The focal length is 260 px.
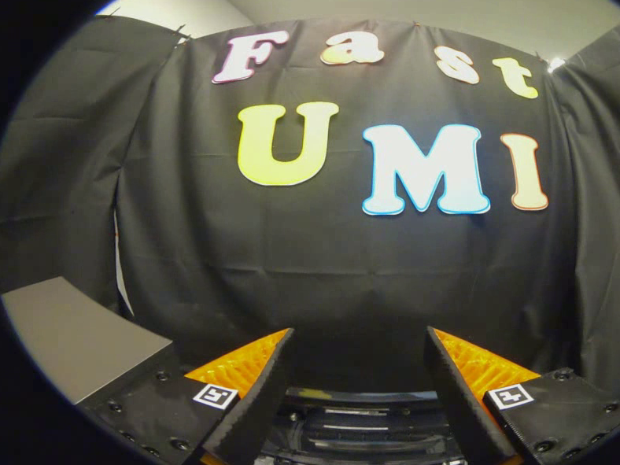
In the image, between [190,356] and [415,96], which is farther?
[190,356]

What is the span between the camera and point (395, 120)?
0.669 metres

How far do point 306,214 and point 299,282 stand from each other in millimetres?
221

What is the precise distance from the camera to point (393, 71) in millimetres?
678

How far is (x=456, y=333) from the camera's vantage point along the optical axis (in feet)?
2.021

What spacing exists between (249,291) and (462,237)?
650 mm

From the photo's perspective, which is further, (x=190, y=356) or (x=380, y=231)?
(x=190, y=356)

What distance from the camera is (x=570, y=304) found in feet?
1.467

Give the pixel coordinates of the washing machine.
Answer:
[360, 430]

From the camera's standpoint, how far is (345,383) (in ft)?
2.290

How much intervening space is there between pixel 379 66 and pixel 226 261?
0.904m

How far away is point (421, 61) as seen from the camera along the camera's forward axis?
65.1 cm

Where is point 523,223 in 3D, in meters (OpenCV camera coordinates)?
(0.631, -0.031, 0.577)

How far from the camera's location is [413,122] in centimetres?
65.3

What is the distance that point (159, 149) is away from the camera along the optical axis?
30.98 inches

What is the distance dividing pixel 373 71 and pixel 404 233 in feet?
2.129

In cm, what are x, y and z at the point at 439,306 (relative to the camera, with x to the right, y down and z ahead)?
(35.2, 24.2, 62.6)
